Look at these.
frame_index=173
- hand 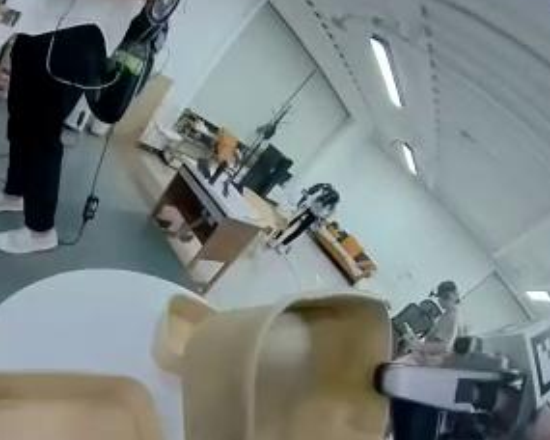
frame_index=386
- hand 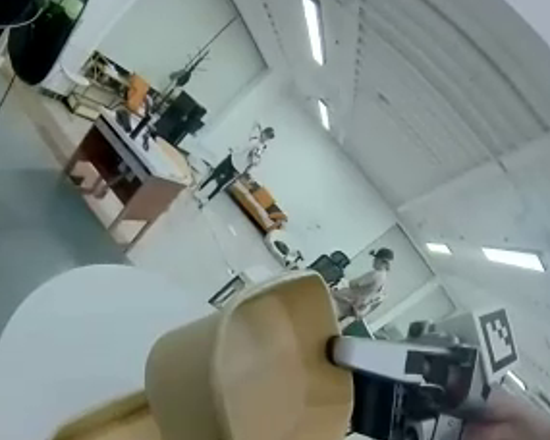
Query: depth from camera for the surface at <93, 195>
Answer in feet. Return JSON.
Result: {"value_ft": 7}
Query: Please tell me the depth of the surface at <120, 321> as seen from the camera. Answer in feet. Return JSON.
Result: {"value_ft": 1}
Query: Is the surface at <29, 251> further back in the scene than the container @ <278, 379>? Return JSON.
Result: {"value": true}
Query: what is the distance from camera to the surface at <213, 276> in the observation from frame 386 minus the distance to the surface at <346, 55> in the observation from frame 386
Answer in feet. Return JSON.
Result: {"value_ft": -3}
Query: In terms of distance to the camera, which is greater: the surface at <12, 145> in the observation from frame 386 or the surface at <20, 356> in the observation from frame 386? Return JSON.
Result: {"value": "surface at <12, 145> in the observation from frame 386"}
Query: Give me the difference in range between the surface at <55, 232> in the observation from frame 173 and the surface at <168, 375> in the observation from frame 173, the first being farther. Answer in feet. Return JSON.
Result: {"value_ft": 3}
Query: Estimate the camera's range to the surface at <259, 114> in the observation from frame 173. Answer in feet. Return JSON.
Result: {"value_ft": 16}
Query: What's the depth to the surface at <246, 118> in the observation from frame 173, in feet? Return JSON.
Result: {"value_ft": 16}
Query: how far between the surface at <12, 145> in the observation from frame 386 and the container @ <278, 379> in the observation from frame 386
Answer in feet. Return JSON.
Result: {"value_ft": 7}
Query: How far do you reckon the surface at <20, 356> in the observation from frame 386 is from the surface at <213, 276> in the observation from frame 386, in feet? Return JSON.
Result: {"value_ft": 9}
